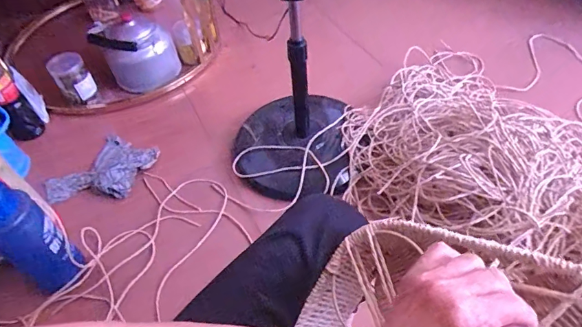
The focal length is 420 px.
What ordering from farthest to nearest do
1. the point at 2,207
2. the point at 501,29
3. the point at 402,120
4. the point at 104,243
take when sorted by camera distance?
the point at 501,29 > the point at 402,120 > the point at 104,243 > the point at 2,207

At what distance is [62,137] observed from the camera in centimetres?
122.1

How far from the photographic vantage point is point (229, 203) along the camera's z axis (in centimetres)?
100.5

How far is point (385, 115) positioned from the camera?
1065 millimetres

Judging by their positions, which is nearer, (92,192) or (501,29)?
(92,192)

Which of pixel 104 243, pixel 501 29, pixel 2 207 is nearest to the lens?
pixel 2 207

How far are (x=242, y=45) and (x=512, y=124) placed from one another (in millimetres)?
845

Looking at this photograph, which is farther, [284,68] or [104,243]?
[284,68]

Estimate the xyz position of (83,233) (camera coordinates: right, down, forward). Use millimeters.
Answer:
(-473, 161, 949)

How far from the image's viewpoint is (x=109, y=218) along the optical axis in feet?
3.248

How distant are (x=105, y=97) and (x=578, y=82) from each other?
1.340 meters

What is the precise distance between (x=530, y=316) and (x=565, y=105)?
1024 millimetres

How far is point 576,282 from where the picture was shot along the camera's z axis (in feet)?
1.024

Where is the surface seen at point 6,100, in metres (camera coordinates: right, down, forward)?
(-0.718, -0.159, 1.050)

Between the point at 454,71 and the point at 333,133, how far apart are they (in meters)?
0.464

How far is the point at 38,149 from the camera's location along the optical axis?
122.5 cm

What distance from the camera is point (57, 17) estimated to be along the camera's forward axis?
1522 mm

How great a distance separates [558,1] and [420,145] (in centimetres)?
98.0

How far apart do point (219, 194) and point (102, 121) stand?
0.454m

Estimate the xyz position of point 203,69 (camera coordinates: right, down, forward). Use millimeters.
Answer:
(-278, -297, 1317)

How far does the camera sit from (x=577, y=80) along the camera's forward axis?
45.88 inches

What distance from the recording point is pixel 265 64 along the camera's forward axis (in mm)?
1346

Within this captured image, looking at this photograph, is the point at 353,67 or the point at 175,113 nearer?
the point at 175,113
